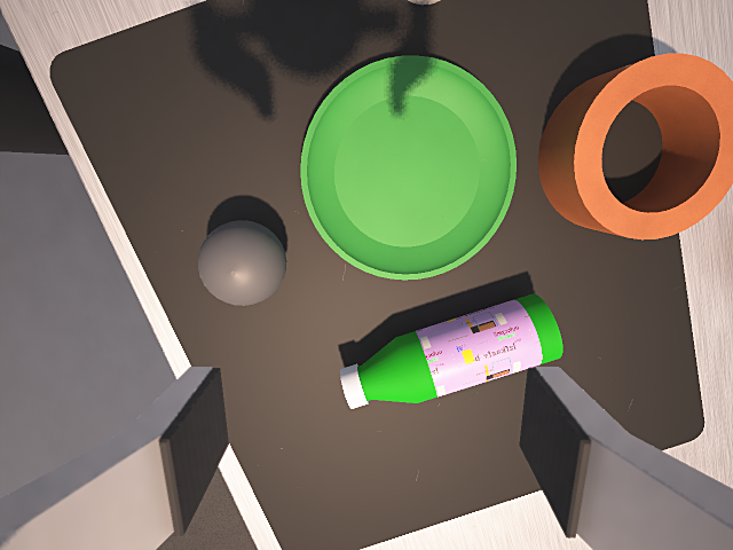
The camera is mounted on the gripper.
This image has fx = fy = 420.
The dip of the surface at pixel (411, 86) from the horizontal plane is 23°.
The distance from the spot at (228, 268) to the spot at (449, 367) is 158 mm.
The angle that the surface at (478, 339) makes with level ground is 39°.
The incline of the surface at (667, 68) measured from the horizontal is 0°.
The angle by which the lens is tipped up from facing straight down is 15°.
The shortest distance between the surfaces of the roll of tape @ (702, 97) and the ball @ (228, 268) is 190 mm.
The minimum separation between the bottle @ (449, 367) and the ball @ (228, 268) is 76 mm.
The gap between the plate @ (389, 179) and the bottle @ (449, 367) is 35 mm.
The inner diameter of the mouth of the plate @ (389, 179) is 141 mm.
